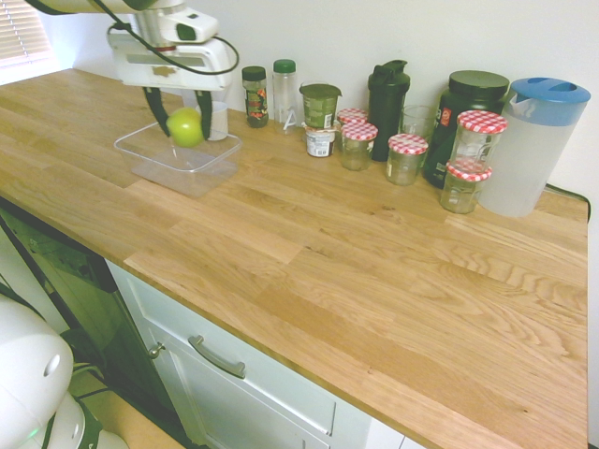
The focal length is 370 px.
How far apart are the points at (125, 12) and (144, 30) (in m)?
0.07
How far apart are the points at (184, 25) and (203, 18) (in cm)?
4.6
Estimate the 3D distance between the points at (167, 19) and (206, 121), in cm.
16.9
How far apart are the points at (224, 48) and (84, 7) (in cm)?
19.5
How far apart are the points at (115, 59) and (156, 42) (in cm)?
11.0
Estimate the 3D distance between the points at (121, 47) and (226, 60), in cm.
17.4
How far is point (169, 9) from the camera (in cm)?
53.2
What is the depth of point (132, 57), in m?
0.61
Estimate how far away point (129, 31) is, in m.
0.59
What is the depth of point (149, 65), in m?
0.61
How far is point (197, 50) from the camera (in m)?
0.56
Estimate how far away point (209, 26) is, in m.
0.55
